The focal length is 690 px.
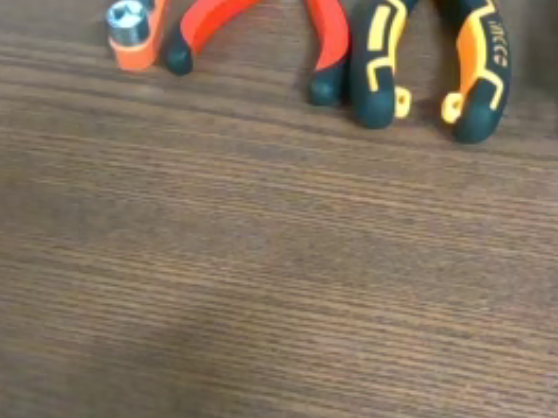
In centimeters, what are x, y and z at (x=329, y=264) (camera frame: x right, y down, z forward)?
(1.6, 1.8, 22.6)

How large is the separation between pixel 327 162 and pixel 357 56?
4.2 centimetres

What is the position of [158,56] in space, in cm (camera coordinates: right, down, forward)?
(-5.0, -6.3, 27.9)

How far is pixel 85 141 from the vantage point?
9.94 inches

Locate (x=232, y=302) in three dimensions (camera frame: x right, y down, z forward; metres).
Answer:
(-0.015, 0.029, 0.217)

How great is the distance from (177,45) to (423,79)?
97mm

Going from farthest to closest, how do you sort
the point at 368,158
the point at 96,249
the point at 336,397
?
the point at 368,158, the point at 96,249, the point at 336,397

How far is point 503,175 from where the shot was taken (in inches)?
9.83

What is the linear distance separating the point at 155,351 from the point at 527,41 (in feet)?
0.636

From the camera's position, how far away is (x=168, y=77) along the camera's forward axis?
0.273 m

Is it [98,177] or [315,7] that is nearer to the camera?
[98,177]

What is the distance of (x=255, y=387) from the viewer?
0.202 metres

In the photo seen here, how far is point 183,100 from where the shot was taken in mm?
266

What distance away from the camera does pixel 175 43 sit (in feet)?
0.885

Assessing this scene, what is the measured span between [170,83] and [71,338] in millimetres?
111

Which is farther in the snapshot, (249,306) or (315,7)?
(315,7)

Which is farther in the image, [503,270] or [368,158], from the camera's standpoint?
[368,158]

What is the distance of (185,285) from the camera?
0.722 feet

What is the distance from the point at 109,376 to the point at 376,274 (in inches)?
3.53

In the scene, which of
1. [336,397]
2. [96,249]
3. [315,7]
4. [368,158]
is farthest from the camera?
[315,7]

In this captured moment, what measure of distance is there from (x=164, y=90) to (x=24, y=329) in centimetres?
10.9

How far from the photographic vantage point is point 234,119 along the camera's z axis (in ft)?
0.855

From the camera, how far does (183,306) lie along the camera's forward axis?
0.707 feet
